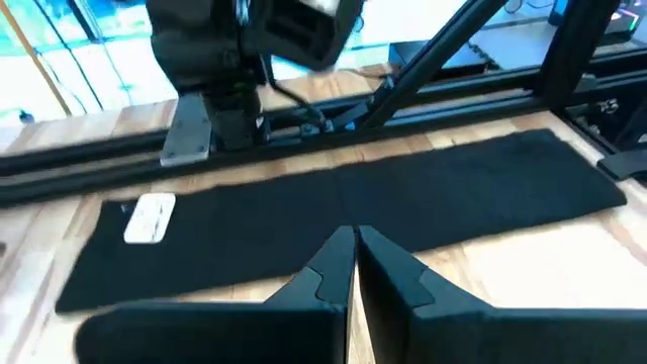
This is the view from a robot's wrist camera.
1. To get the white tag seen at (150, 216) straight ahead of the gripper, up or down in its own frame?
Down.
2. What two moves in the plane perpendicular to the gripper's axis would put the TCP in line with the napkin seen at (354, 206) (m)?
Right: 0.015 meters / down: 0.065 meters.
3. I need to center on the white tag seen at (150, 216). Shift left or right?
Left.
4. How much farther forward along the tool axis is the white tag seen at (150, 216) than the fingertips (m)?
About 0.189 meters.
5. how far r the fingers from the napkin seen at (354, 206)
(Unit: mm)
About 195 millimeters.
